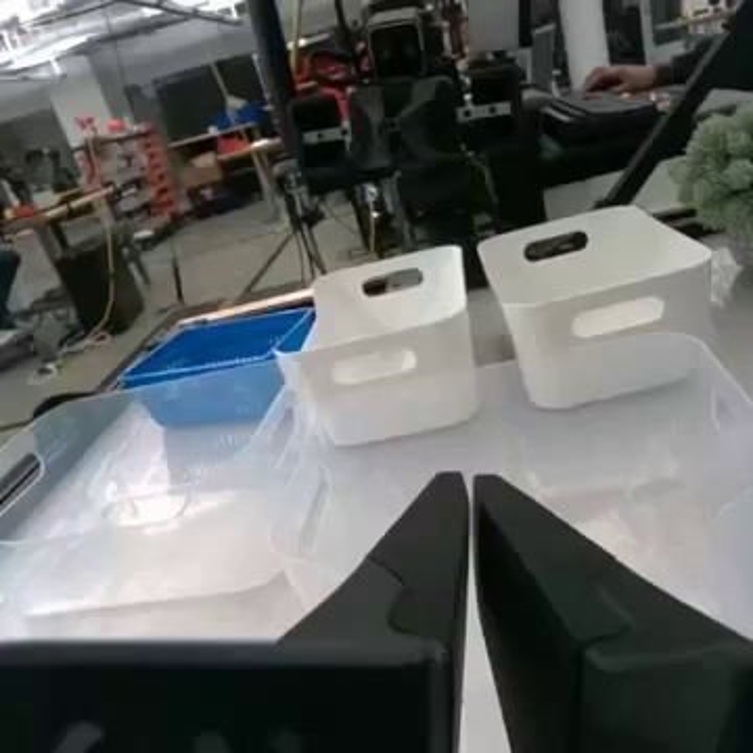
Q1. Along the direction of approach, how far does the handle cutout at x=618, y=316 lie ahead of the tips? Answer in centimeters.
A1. 34.5

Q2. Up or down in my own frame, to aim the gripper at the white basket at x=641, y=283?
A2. down

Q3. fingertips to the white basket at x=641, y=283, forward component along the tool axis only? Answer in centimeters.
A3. 34.0

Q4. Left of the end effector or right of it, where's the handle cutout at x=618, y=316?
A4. right

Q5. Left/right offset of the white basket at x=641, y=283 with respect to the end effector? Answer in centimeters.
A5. right 14.1

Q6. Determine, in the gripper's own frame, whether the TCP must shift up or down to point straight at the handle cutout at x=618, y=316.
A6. down

